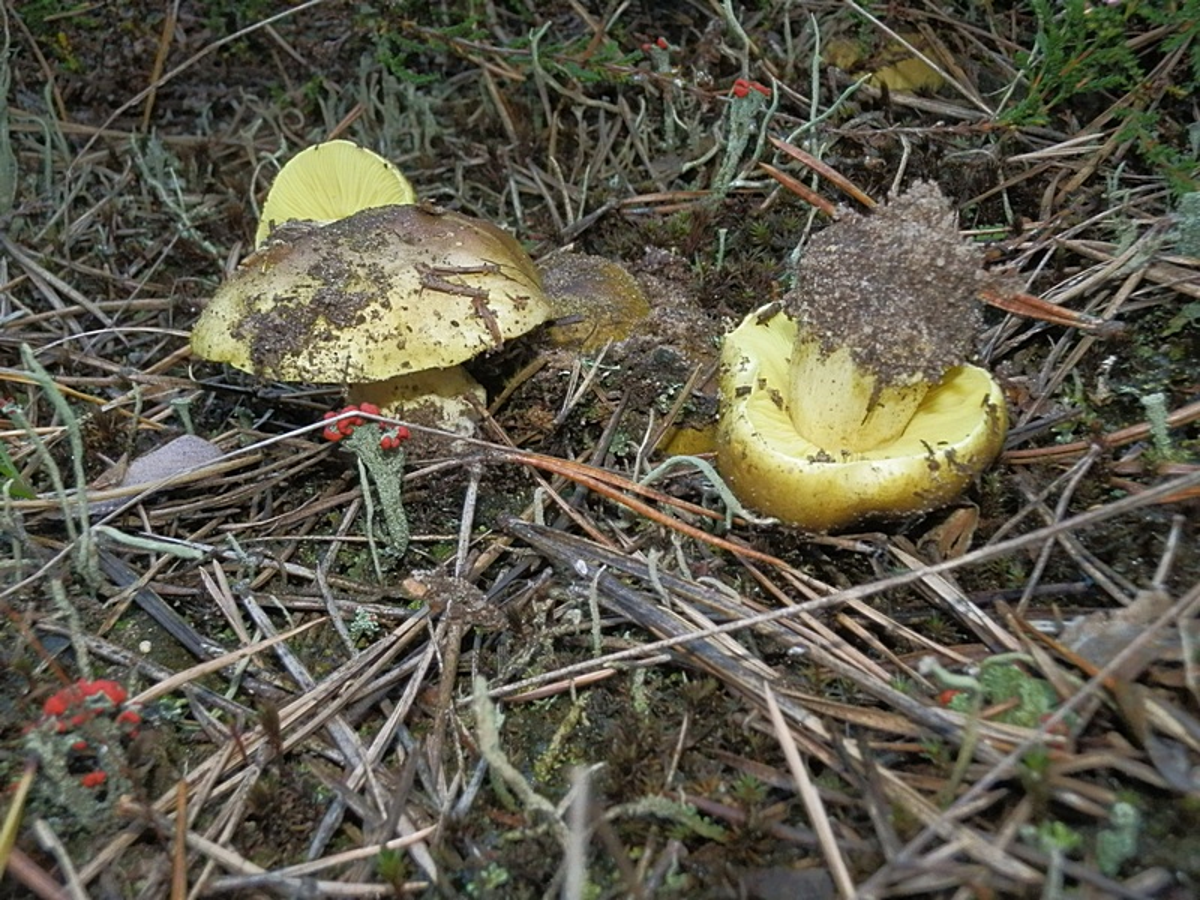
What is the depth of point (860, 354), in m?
0.23
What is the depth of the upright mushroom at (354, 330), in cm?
27.9
